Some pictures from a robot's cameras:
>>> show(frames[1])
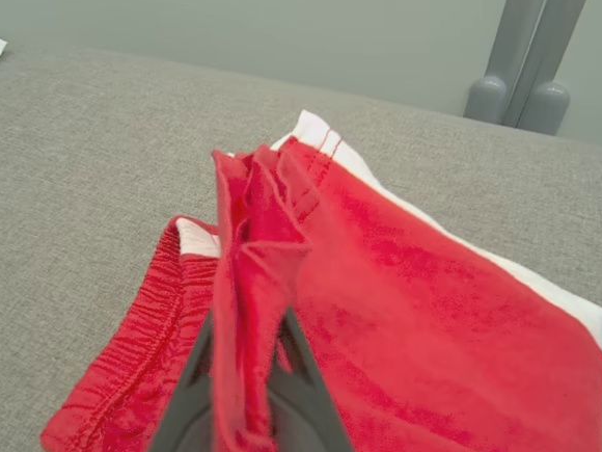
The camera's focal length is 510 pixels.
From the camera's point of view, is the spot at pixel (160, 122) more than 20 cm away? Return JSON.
{"estimate": true}
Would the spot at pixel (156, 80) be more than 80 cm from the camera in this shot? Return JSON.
{"estimate": false}
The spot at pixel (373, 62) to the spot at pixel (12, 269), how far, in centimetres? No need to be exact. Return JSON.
{"estimate_cm": 50}
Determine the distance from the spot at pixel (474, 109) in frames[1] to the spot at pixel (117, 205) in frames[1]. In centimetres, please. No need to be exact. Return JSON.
{"estimate_cm": 47}
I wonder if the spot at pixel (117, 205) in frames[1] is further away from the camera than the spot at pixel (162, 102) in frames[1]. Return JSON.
{"estimate": false}
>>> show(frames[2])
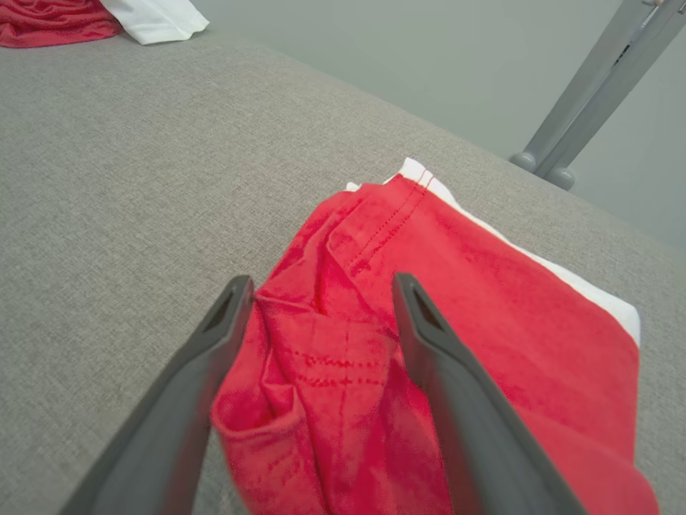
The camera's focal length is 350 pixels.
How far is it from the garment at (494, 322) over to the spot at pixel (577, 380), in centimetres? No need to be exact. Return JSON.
{"estimate_cm": 4}
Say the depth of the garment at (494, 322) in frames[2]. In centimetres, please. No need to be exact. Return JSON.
{"estimate_cm": 14}
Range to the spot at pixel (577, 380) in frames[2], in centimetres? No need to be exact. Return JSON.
{"estimate_cm": 14}
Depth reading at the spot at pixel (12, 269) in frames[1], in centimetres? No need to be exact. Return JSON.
{"estimate_cm": 23}
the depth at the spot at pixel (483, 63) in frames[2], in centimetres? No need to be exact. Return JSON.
{"estimate_cm": 52}
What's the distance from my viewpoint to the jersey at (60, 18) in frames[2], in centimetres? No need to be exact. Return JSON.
{"estimate_cm": 27}
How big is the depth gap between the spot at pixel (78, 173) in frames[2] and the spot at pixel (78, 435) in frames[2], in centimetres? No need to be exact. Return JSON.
{"estimate_cm": 7}
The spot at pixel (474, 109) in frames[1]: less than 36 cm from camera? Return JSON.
{"estimate": false}
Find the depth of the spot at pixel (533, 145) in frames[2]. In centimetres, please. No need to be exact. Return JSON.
{"estimate_cm": 55}
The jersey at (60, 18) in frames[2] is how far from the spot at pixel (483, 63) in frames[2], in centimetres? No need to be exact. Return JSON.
{"estimate_cm": 51}
